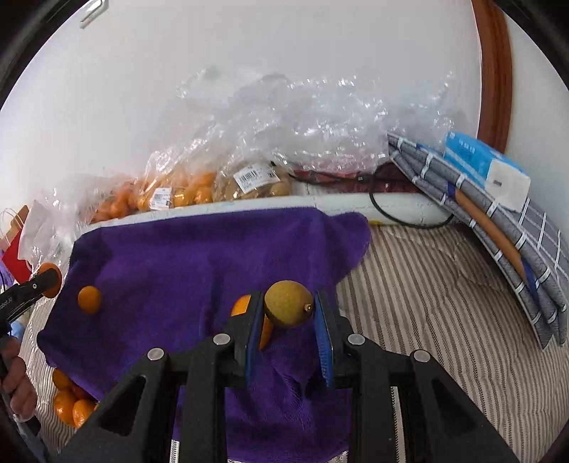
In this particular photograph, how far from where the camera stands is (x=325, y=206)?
0.734ft

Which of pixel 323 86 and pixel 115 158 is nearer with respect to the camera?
pixel 323 86

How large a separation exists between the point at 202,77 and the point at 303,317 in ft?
1.238

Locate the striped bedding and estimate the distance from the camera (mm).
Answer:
(426, 302), 161 mm

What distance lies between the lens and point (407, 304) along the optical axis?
16.4 centimetres

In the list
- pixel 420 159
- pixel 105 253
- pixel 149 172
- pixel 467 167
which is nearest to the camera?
pixel 420 159

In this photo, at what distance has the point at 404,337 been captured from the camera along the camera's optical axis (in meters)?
0.143

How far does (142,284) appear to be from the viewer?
20.2 centimetres

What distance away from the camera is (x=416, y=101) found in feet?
0.871

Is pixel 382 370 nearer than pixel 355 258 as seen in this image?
Yes

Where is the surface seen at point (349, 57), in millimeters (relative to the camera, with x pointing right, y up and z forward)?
(97, 295, 248)

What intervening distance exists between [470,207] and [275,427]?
24.4 centimetres

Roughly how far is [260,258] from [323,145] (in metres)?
0.168

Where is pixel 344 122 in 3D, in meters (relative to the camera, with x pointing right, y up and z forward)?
(0.079, 0.169, 0.269)

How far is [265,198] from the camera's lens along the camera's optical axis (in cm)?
24.5

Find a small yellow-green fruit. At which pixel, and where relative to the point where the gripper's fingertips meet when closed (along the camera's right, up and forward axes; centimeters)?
[288,308], offset (-0.1, 0.4, -2.5)

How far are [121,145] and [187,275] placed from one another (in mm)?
355

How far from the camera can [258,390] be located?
4.79 inches

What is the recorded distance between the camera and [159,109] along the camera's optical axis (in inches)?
11.37

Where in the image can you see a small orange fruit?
(89, 300)
